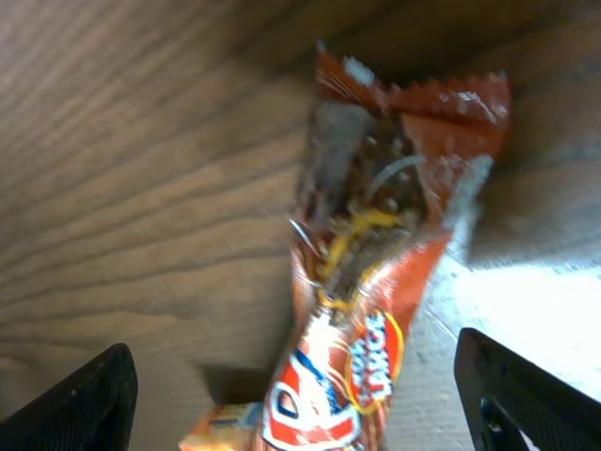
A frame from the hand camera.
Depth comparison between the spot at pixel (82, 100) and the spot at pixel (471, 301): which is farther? spot at pixel (82, 100)
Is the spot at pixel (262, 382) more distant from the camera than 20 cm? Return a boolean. false
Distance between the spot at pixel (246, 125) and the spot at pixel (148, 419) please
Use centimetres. 18.4
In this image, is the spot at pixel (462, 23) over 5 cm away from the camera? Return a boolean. true
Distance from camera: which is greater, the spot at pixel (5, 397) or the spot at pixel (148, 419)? spot at pixel (5, 397)
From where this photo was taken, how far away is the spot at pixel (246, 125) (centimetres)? 12.4
